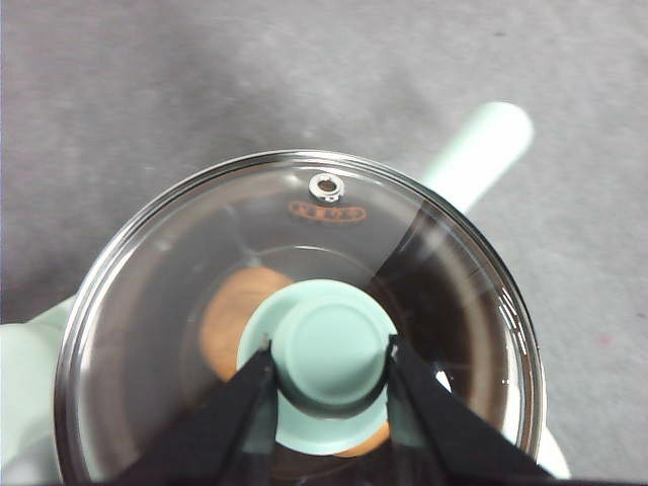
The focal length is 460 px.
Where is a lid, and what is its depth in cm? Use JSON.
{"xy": [305, 224], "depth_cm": 18.3}
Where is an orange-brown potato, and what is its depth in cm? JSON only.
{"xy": [235, 317], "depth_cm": 18.1}
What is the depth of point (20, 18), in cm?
34.7
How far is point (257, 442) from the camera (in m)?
0.09
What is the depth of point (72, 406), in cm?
14.7
